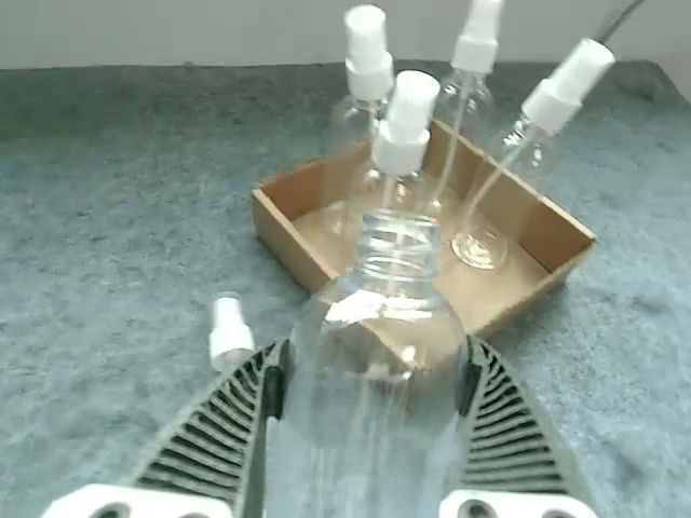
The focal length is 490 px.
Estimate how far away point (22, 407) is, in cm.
24.1
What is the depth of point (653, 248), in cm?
35.2
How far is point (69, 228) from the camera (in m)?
0.317
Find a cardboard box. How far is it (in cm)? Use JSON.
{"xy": [488, 297], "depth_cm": 30.9}
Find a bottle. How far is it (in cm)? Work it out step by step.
Location: (500, 207)
Endpoints: (499, 135), (555, 165)
Span in the image = sqrt((555 - 499)**2 + (165 - 135)**2) = 64 px
Physical span ~ 3.5 cm
Distance = focal length * physical span / span in the image = 490 * 3.5 / 64 = 26.8 cm
